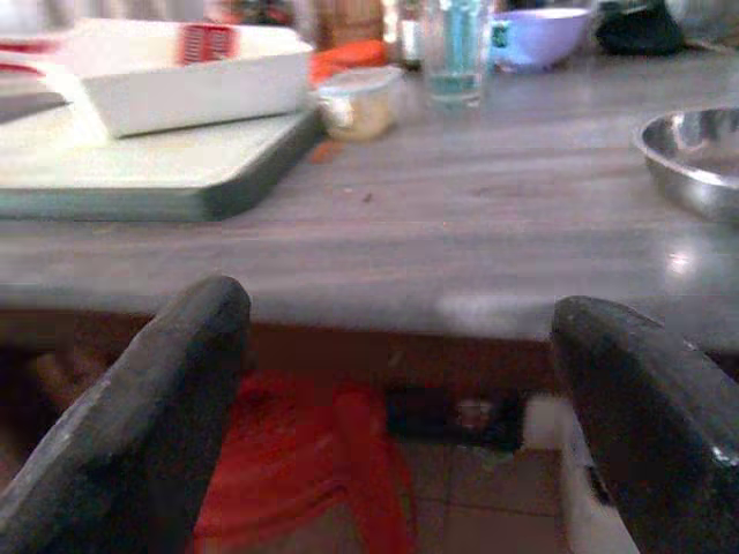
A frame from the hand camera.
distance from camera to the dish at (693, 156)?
roughly 10.2 inches

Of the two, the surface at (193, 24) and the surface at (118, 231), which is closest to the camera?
the surface at (118, 231)

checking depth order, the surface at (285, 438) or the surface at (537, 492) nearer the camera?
the surface at (285, 438)

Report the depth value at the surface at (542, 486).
roughly 33.5 inches

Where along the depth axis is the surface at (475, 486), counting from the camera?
roughly 33.9 inches

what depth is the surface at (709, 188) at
roughly 8.1 inches

